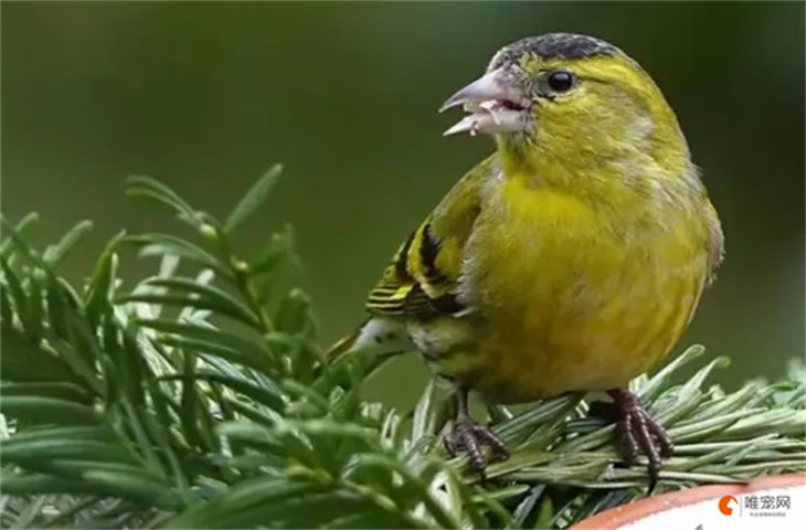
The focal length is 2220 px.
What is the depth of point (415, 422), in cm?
30.1
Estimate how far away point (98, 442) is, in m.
0.24
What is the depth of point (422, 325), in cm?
36.0
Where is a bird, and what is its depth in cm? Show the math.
Location: (555, 245)
Endpoints: (483, 470), (615, 46)
Span in the image = sqrt((615 - 483)^2 + (470 - 46)^2) = 444 px
Real span ≈ 6.8 cm
Distance from the camera = focal length * real span / span in the image = 2220 * 6.8 / 444 = 34.0 cm
